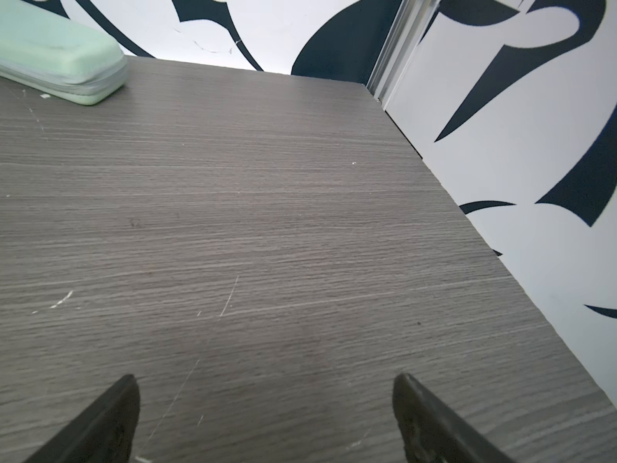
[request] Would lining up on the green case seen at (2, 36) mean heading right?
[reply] no
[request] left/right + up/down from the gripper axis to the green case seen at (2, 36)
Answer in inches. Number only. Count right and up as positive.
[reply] -8.8, 5.0
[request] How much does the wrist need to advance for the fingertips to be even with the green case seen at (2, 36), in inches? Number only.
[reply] 8.2
